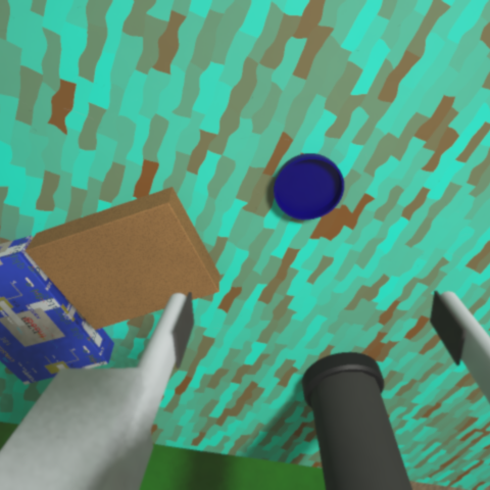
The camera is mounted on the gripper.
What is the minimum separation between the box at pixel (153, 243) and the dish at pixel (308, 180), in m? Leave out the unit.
0.070
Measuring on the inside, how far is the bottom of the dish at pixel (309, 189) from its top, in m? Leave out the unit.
0.007
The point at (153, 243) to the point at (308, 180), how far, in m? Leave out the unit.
0.126
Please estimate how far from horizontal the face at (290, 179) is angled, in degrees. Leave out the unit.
0
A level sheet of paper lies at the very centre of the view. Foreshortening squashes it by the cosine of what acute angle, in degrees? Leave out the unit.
36
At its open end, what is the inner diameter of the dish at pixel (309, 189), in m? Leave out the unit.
0.050
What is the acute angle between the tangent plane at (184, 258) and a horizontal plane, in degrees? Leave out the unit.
0
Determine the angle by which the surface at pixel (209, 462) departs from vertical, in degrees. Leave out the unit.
0
